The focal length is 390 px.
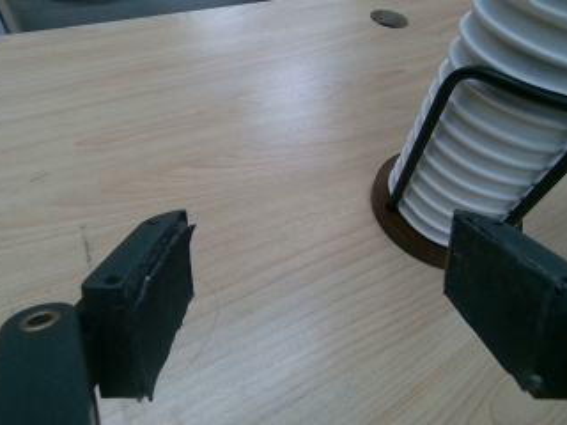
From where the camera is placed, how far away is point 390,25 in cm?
47.0

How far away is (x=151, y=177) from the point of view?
27.6 centimetres

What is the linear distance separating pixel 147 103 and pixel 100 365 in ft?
0.97

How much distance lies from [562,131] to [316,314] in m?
0.15

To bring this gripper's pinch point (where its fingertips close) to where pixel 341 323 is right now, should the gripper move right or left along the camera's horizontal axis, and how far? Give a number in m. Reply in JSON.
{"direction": "right", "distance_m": 0.026}

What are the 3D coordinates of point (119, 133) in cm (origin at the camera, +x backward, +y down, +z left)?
(-30.0, -6.2, 12.9)

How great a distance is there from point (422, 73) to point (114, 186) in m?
0.33

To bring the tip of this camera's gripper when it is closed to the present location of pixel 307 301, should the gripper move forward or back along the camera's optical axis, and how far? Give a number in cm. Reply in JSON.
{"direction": "forward", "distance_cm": 11.7}

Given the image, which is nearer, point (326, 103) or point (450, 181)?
point (450, 181)

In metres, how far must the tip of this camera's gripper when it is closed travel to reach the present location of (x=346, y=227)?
0.16

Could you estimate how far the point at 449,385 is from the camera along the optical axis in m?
0.21

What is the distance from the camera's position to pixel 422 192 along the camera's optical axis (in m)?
0.24

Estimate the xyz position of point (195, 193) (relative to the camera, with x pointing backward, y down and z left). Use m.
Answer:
(-0.272, -0.013, 0.062)

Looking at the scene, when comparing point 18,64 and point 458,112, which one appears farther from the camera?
point 18,64

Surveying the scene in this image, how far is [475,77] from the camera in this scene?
17.6 cm

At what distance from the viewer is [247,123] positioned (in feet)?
1.07

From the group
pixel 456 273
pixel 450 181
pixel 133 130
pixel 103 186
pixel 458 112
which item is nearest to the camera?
pixel 456 273

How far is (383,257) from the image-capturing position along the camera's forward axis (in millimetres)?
256

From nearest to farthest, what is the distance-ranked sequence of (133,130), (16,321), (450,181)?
(16,321)
(450,181)
(133,130)

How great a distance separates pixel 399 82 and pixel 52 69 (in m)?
0.33

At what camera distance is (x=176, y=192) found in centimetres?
27.1

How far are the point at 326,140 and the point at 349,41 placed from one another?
6.95 inches

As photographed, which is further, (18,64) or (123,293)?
(18,64)

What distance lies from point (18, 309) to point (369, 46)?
0.41 meters

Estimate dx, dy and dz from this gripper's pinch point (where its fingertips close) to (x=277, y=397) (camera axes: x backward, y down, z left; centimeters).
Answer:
(-8.3, 8.7, 1.1)

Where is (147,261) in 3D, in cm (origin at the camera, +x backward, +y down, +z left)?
(-7.6, 1.0, 2.7)

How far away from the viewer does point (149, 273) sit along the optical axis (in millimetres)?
75
